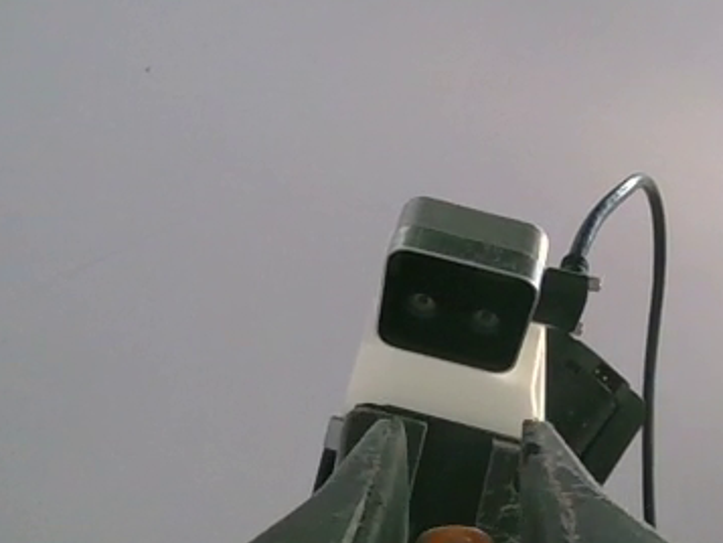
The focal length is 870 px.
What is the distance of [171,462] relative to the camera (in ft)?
2.644

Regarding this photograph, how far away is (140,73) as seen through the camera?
2.638 feet

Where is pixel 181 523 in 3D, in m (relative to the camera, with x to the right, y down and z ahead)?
(-0.162, 0.231, 0.805)

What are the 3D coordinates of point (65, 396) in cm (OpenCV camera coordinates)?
(-26.3, 11.4, 81.5)

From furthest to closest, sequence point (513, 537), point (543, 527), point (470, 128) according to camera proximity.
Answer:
1. point (470, 128)
2. point (513, 537)
3. point (543, 527)

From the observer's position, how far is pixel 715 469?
75.3 centimetres

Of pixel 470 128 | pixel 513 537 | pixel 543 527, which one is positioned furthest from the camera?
pixel 470 128

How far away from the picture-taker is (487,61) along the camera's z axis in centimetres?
77.2

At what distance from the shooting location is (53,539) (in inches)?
32.12

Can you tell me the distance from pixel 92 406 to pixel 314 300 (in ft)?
0.731

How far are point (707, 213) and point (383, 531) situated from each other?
72.3cm

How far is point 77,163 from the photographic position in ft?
2.660

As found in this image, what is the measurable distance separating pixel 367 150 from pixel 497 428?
1.849ft

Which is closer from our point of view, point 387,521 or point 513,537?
point 387,521

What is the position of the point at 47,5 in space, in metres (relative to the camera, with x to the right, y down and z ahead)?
(-0.268, -0.229, 0.811)

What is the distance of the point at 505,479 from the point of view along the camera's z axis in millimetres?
224

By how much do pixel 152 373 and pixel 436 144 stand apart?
0.326 metres

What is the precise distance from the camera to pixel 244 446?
0.799m

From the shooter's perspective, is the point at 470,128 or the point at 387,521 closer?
the point at 387,521

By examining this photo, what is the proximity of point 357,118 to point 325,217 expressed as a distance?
3.61 inches

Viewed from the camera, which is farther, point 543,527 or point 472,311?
point 472,311

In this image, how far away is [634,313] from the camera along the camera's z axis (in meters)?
0.767

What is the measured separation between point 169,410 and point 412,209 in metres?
0.614
